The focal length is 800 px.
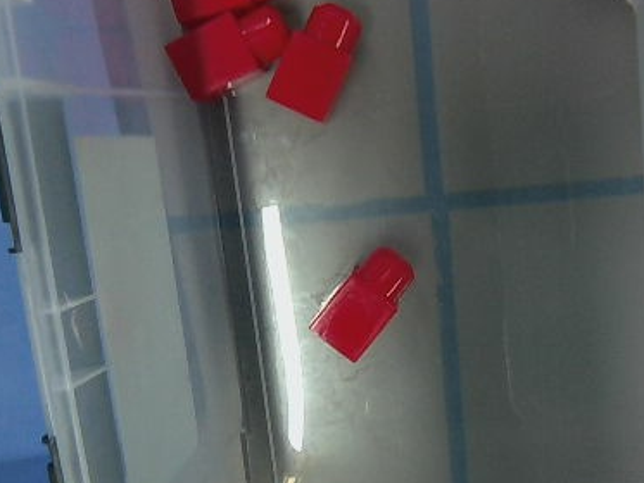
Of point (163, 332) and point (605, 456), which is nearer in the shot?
point (163, 332)

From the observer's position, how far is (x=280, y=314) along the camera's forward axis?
0.452 meters

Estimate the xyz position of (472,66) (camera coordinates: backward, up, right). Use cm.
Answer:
(-42.6, 9.3, 8.0)

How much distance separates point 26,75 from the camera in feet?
0.917

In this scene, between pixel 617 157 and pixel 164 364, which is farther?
pixel 617 157

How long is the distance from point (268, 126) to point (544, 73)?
0.150 meters

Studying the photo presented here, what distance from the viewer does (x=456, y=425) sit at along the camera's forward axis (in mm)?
452

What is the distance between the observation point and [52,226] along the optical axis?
286mm

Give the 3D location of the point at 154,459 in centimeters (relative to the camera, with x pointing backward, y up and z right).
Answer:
(-33.8, -9.2, -7.0)

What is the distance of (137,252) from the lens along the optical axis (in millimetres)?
341

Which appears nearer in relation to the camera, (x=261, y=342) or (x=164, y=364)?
(x=164, y=364)

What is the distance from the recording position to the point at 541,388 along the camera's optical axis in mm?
446

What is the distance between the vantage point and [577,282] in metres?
0.437

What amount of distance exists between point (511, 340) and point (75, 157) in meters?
0.258

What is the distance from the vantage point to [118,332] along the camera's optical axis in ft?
1.049

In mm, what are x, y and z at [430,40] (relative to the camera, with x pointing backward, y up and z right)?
(-426, 106, 58)

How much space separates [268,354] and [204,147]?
0.120 meters

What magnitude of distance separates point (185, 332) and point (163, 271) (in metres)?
0.040

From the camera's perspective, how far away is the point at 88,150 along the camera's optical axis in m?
0.310

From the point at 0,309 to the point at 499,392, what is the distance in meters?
0.286

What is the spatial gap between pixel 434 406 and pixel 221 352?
12.4 centimetres
